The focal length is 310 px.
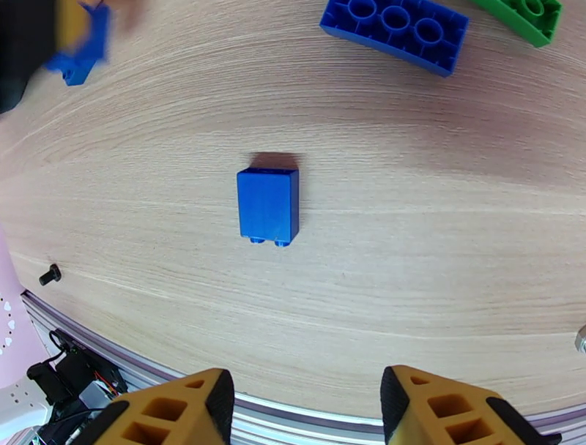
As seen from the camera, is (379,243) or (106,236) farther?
(106,236)

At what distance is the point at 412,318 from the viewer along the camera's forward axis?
18.3 cm

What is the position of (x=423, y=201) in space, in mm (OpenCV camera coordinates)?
(65, -16, 156)

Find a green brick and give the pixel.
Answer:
(524, 15)

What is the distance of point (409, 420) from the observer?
0.208ft

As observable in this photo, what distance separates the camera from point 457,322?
17.5 cm

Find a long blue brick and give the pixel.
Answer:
[395,29]

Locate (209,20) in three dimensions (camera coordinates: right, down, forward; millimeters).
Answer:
(-57, -129, 148)

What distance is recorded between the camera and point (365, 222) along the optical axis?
0.17 metres

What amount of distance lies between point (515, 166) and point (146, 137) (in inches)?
9.29

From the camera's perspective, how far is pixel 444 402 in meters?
0.07

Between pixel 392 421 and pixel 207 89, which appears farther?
pixel 207 89

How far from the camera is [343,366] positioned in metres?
0.21

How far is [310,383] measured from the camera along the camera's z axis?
0.23 m

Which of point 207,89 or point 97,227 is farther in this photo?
point 97,227

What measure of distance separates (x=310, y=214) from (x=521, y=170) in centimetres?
12.5

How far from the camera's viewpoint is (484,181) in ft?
0.46

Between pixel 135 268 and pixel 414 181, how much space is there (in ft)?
0.77

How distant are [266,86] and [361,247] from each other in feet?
0.35
